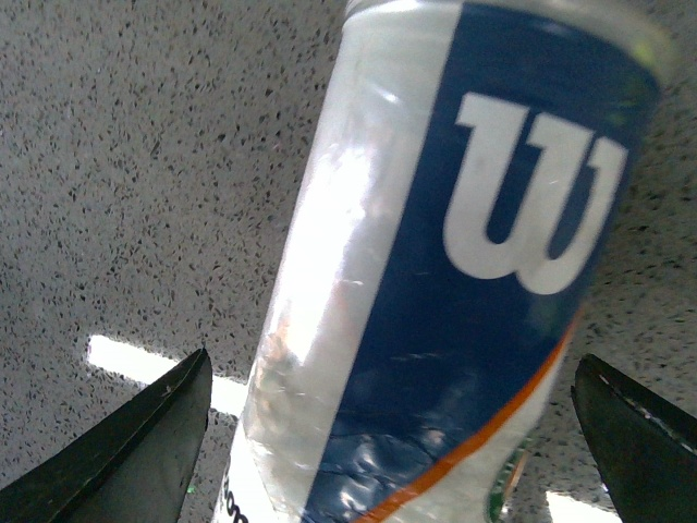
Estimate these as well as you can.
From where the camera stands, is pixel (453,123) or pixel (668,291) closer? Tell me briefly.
That's pixel (453,123).
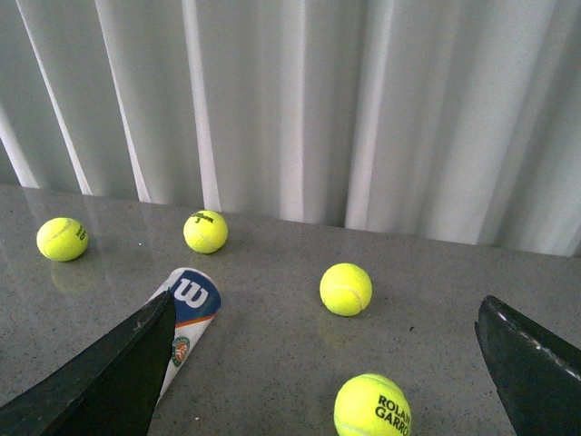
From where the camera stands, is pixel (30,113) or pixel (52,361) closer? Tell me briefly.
That's pixel (52,361).
